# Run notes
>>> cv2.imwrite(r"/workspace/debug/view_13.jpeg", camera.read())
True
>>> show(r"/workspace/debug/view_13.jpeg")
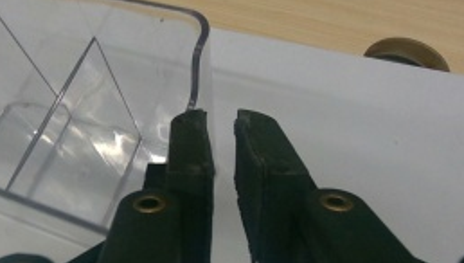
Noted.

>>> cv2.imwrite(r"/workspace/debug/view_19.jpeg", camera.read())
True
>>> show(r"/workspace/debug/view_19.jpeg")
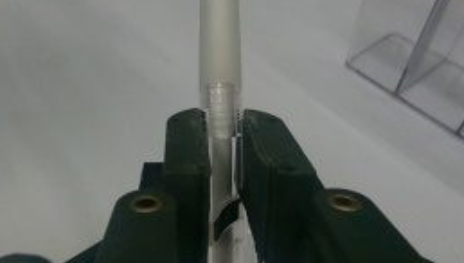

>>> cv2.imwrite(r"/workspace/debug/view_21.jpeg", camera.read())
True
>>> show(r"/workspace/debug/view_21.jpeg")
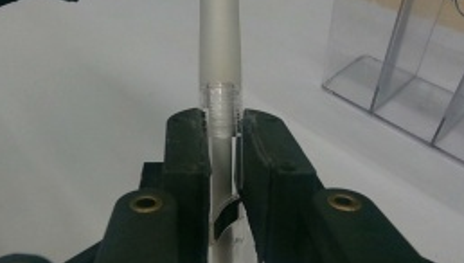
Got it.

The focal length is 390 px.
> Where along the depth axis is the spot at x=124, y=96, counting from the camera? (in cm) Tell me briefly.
Roughly 29.6 centimetres from the viewpoint.
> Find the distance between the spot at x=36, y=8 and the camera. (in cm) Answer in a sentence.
The depth is 40.1 centimetres.
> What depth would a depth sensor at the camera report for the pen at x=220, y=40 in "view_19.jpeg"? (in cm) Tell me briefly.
Depth: 8.7 centimetres.
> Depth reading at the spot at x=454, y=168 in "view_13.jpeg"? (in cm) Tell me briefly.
19.4 centimetres, roughly.
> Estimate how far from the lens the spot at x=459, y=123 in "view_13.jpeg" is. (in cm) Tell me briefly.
Somewhere near 20.3 centimetres.
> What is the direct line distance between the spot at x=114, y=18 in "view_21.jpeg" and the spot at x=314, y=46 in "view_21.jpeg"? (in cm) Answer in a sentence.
They're about 19.5 centimetres apart.
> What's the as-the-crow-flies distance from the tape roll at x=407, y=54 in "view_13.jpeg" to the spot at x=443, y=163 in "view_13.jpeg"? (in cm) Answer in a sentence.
I get 8.4 centimetres.
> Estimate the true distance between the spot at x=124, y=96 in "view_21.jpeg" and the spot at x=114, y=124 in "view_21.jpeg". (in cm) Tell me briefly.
Looks like 3.2 centimetres.
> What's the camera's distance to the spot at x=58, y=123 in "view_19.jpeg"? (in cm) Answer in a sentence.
I'd estimate 24.6 centimetres.
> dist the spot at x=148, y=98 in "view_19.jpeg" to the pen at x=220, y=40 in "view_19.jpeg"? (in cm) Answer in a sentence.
That's roughly 18.3 centimetres.
